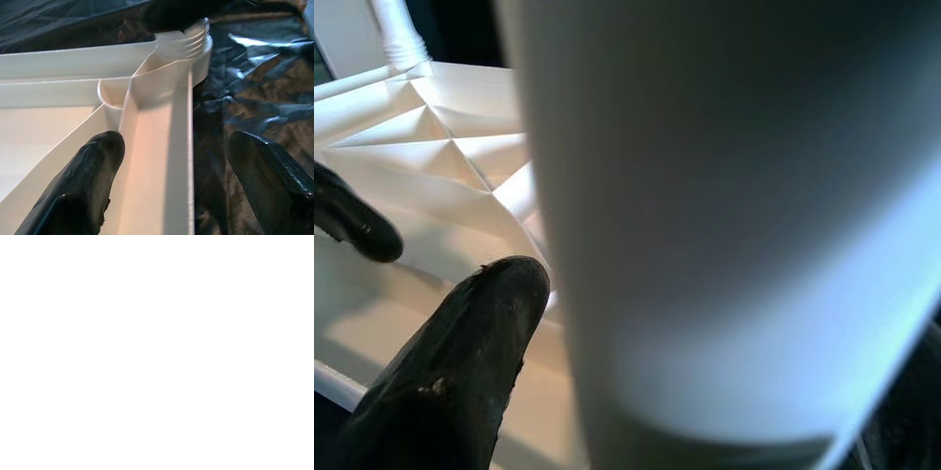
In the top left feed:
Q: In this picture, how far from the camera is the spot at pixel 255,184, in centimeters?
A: 7.8 centimeters.
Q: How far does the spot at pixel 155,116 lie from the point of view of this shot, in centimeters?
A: 21.4 centimeters.
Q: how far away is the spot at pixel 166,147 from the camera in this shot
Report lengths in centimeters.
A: 18.6 centimeters.
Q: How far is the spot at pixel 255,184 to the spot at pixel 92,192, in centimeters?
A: 6.1 centimeters.
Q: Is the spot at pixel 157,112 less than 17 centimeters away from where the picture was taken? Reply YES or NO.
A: NO.
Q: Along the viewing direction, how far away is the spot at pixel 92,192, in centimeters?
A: 6.6 centimeters.
